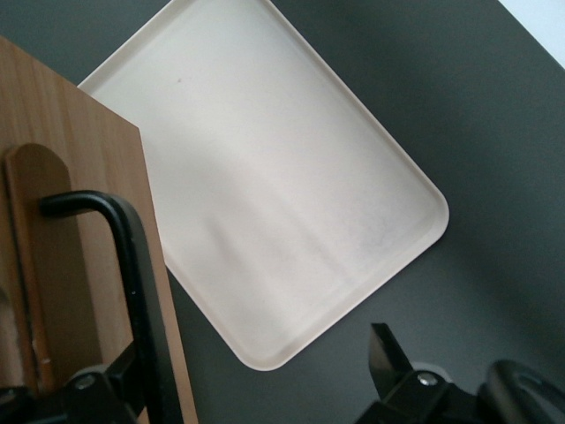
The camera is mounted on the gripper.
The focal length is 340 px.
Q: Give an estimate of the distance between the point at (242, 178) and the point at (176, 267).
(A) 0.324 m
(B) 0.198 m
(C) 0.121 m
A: (C)
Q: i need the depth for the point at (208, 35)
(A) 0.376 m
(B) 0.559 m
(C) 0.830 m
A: (A)
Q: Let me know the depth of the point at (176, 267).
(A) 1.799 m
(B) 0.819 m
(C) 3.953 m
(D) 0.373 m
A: (D)
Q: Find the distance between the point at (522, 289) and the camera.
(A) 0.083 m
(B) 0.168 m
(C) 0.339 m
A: (C)
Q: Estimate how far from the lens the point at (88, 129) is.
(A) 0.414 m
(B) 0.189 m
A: (B)
